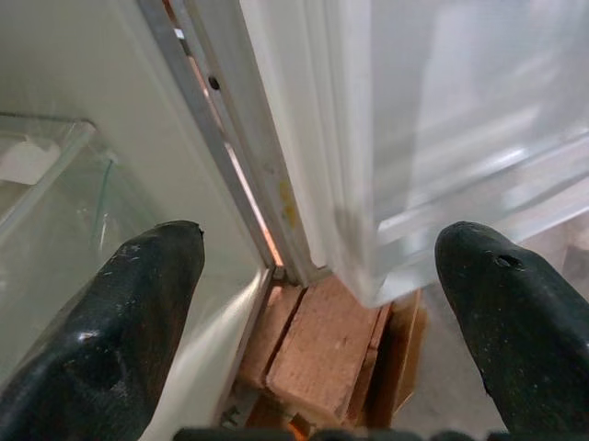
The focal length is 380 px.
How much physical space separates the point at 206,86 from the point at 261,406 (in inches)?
19.85

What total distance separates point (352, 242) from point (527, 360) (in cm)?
20.3

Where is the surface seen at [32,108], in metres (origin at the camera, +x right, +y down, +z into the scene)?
(-0.204, -0.085, 0.287)

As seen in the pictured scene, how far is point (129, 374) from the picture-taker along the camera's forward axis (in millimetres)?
63

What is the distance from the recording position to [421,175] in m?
0.349

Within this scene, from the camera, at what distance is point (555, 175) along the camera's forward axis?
335mm

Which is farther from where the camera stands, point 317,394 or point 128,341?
point 317,394

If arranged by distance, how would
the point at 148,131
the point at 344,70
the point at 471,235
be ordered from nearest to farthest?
the point at 471,235
the point at 344,70
the point at 148,131

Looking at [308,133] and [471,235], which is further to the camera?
[308,133]

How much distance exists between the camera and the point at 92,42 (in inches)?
8.97

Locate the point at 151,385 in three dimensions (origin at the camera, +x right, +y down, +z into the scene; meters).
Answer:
(-0.028, 0.032, 0.071)

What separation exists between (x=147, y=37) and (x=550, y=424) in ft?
0.813

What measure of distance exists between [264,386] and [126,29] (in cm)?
37.4

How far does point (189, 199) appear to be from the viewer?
1.149 ft

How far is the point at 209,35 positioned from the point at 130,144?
12.9 centimetres

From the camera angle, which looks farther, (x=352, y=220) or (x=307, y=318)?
(x=307, y=318)

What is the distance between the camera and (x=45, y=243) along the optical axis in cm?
27.3

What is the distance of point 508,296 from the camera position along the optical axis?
0.232 ft

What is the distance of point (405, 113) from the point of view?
0.294 meters

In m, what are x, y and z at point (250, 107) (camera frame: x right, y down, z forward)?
(-0.031, -0.075, 0.249)

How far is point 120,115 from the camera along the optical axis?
10.84 inches

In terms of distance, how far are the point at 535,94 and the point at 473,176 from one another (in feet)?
0.280

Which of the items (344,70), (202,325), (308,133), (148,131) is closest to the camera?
(344,70)
